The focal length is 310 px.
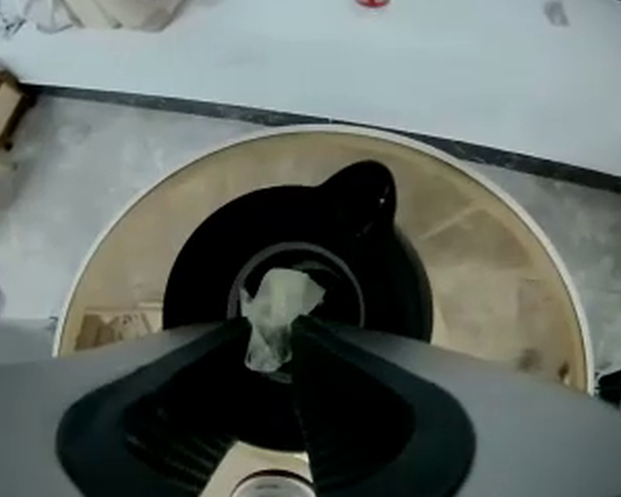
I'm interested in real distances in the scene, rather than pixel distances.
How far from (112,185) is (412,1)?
37.73 inches

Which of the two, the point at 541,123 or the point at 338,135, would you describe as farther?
the point at 541,123

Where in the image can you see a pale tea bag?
(274, 309)

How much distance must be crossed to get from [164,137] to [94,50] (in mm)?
344

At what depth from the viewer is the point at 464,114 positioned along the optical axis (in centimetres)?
59.5

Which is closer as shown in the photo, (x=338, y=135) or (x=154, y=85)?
(x=338, y=135)

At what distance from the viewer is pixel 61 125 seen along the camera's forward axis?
0.899 m

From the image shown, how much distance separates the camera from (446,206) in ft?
1.185

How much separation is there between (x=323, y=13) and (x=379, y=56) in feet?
0.430

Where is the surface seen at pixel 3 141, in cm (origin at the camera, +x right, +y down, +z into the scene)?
(-125.5, -35.8, 87.2)

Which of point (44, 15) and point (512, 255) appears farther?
point (44, 15)

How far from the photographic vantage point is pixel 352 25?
1.472 ft

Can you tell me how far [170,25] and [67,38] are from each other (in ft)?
1.087

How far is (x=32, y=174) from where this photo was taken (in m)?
0.882

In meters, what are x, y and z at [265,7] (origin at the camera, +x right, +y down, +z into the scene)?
(-0.076, -0.448, 0.466)

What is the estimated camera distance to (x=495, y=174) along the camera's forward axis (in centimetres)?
81.5

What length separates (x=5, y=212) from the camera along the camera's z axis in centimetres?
86.9

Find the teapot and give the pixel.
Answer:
(383, 239)

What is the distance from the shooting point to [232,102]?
2.463ft
